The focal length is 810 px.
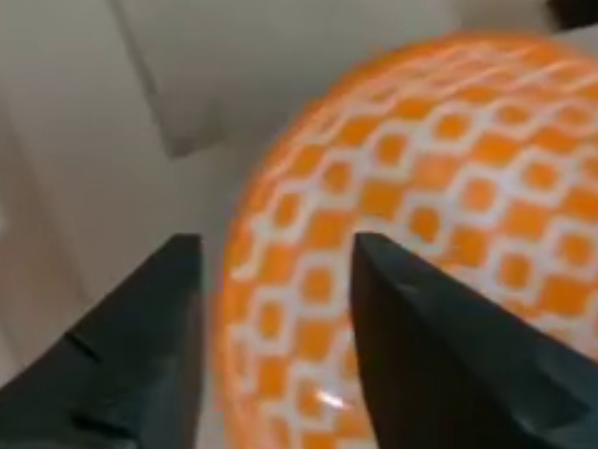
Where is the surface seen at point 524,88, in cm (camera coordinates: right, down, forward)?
(4.8, -2.9, 17.6)

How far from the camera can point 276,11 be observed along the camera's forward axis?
8.36 inches

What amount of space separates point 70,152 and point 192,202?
3.4 centimetres

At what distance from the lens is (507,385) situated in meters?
0.071

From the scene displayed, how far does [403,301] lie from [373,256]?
1.3 cm

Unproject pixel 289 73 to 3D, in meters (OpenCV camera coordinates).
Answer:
(-0.003, -0.041, 0.215)

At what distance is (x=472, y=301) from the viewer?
88 mm

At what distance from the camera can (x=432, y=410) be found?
0.084m

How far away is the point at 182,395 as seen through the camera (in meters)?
0.075

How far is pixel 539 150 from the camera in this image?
0.182 m

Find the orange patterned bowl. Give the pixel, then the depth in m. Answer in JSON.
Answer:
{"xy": [522, 207], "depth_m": 0.186}

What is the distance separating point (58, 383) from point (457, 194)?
133mm

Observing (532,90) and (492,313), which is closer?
(492,313)

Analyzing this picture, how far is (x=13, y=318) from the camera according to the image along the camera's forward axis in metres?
0.202

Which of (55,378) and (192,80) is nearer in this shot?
(55,378)

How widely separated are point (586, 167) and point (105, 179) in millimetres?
114

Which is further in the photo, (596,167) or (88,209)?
(88,209)

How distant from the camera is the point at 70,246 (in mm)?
204
